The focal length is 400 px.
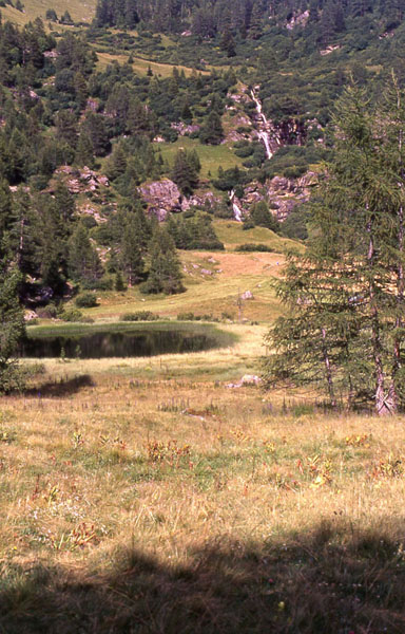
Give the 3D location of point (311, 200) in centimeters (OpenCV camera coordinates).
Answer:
(439, -469, 1623)

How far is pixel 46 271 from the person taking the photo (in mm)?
79375

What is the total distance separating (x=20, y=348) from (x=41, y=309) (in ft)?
94.3

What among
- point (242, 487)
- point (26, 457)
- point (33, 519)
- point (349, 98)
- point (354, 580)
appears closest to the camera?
point (354, 580)

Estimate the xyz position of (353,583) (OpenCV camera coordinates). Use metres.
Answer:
(1.17, 2.06, 3.12)

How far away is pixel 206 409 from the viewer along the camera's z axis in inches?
720

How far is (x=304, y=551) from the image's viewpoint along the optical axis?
3.67 m

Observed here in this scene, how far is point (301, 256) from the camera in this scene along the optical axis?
54.4ft

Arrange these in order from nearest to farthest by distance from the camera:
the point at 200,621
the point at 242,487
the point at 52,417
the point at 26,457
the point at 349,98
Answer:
the point at 200,621
the point at 242,487
the point at 26,457
the point at 52,417
the point at 349,98

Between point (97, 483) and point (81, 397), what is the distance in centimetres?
1911

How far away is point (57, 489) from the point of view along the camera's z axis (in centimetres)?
542

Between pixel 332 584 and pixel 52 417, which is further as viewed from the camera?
pixel 52 417

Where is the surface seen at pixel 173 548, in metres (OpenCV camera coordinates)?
(-0.26, 2.07, 3.60)

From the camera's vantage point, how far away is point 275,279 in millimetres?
17219

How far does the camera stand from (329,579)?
322 cm

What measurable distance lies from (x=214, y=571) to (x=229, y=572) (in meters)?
0.13

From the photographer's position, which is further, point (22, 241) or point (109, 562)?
point (22, 241)

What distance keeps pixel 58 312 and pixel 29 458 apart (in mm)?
70188

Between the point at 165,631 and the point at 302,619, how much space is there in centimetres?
91

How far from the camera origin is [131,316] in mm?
67250

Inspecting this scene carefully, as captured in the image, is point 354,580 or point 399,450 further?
point 399,450

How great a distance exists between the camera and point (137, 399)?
2306cm

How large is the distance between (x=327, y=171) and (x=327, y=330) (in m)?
6.21
